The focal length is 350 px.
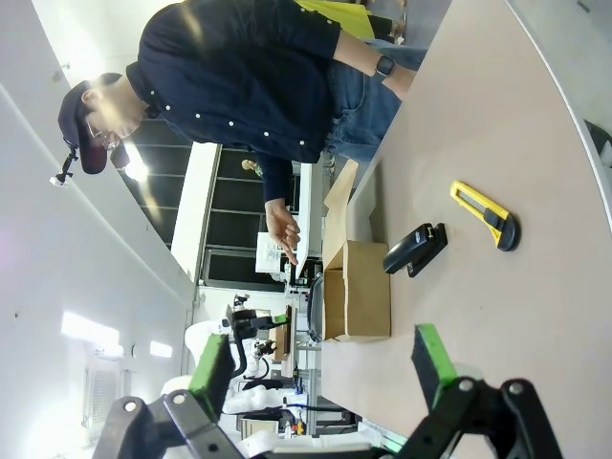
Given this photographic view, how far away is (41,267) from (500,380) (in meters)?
2.605

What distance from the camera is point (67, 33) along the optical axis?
261.9 cm

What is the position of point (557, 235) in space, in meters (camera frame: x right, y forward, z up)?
(0.212, 0.238, 0.001)

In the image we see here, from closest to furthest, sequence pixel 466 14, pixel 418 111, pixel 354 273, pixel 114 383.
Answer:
pixel 466 14, pixel 418 111, pixel 354 273, pixel 114 383

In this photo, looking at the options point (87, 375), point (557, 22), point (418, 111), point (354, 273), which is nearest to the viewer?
point (418, 111)

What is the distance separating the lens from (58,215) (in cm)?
211.9

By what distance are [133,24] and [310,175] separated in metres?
2.910

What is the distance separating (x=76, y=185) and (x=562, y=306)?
2.984 metres

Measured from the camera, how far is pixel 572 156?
0.221 metres

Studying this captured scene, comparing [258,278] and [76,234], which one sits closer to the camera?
[76,234]

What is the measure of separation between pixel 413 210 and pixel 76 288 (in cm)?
276.1

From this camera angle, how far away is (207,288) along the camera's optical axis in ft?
20.346

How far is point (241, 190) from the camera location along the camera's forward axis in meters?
6.798

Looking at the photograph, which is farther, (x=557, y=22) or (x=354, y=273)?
(x=557, y=22)

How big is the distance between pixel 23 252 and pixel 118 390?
1894 millimetres

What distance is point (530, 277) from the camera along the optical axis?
0.890 feet

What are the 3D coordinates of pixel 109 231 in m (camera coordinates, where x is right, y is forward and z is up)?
(-1.879, 2.948, 0.050)

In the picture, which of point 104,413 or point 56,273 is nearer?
point 56,273

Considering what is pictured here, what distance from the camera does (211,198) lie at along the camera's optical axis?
21.757ft

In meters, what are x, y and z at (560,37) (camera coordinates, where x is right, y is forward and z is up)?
(0.929, 0.865, 0.728)

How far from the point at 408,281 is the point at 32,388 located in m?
2.471

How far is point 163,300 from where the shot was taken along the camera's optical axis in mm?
4521

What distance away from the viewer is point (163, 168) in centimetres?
593.1
